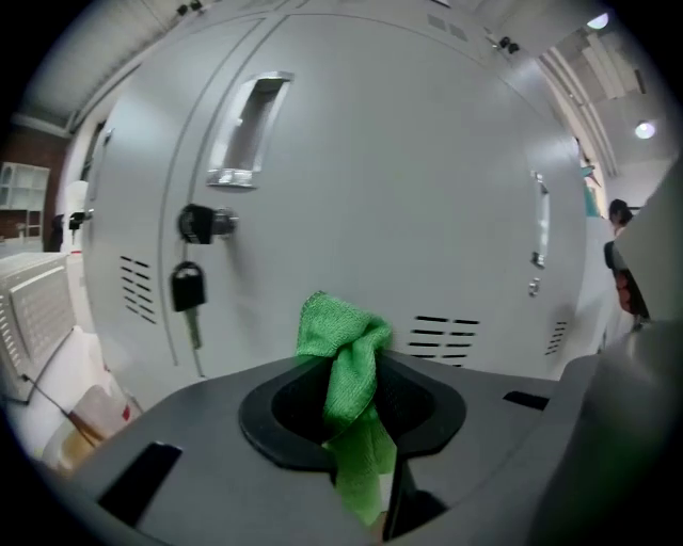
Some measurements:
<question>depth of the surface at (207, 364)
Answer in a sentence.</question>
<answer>The estimated depth of the surface at (207, 364) from the camera is 0.103 m.</answer>
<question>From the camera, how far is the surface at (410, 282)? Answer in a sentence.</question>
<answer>The range from the camera to the surface at (410, 282) is 0.110 m.</answer>
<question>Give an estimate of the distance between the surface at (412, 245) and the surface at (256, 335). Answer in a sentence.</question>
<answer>The Euclidean distance from the surface at (412, 245) to the surface at (256, 335) measures 0.130 m.</answer>
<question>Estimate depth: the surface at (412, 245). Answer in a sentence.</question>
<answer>The surface at (412, 245) has a depth from the camera of 0.108 m.</answer>
